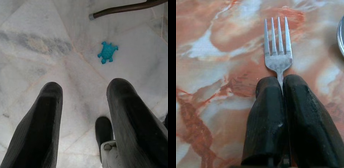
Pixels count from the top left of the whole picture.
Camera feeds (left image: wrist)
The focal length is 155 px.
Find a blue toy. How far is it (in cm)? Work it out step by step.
Position in the image: (107, 52)
Endpoints: (101, 63), (111, 42)
Size in the image = sqrt((111 - 101)^2 + (63 - 42)^2) = 23 px
Actual size: about 9.5 cm
Depth = focal length * actual size / size in the image = 155 * 9.5 / 23 = 64.0 cm
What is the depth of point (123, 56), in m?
0.646
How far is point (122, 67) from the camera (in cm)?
64.4
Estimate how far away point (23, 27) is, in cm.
71.8
